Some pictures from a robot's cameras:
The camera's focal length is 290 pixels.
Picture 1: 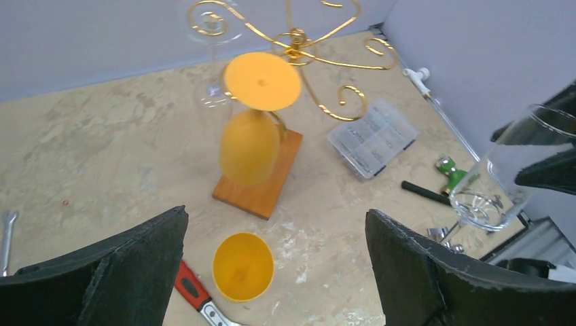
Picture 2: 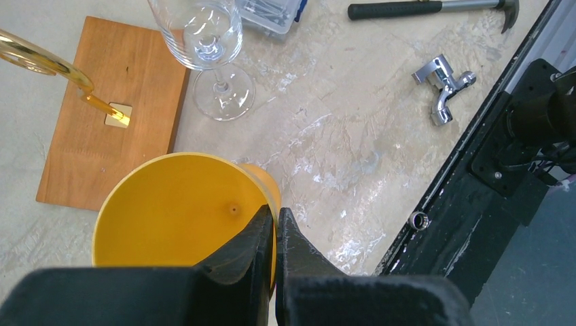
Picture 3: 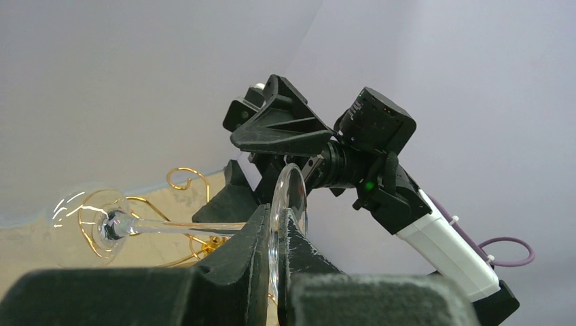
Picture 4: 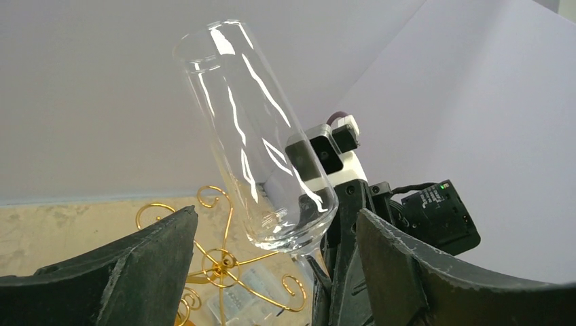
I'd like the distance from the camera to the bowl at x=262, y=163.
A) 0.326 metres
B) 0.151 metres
B)

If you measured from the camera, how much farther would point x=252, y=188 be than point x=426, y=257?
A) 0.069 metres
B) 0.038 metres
A)

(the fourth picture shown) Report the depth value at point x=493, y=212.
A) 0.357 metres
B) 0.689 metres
B)

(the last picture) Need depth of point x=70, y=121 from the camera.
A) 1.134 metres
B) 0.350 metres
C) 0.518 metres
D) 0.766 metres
C)

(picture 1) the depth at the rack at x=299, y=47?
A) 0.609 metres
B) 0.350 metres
B)

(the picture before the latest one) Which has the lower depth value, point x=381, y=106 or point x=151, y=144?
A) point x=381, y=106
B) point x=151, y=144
A)

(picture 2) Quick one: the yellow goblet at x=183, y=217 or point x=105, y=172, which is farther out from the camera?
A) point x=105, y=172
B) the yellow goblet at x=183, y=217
A)

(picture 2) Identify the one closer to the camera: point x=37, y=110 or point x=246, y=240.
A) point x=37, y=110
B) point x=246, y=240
B)

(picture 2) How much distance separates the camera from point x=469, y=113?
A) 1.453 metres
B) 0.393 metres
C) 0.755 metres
B)

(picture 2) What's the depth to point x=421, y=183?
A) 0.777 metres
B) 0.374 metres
B)

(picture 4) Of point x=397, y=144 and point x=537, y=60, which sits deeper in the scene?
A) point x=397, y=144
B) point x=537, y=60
A)

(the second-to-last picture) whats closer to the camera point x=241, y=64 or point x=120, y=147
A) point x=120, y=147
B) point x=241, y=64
A)

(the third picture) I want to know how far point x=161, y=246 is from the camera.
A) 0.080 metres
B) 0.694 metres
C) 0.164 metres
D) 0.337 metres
B)

